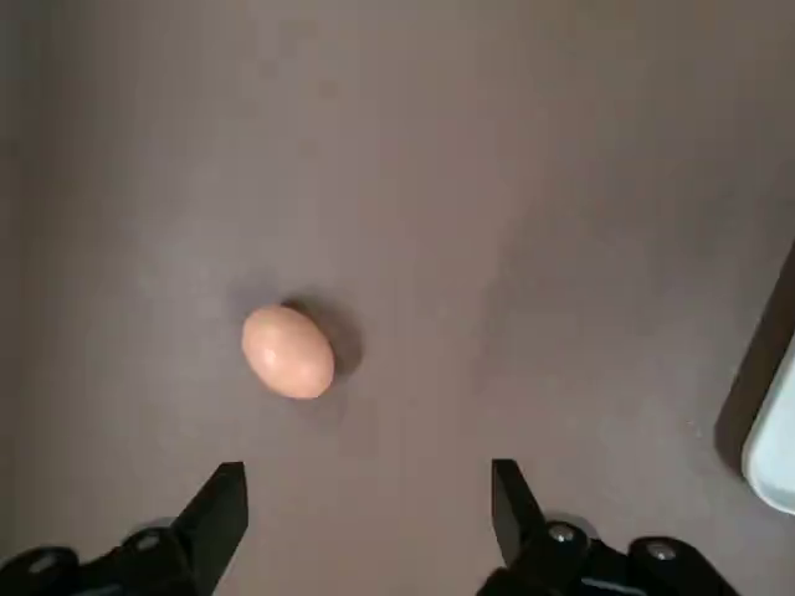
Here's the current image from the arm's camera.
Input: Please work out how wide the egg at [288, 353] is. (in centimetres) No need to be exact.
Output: 6 centimetres
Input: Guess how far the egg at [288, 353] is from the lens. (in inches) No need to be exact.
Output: 10 inches
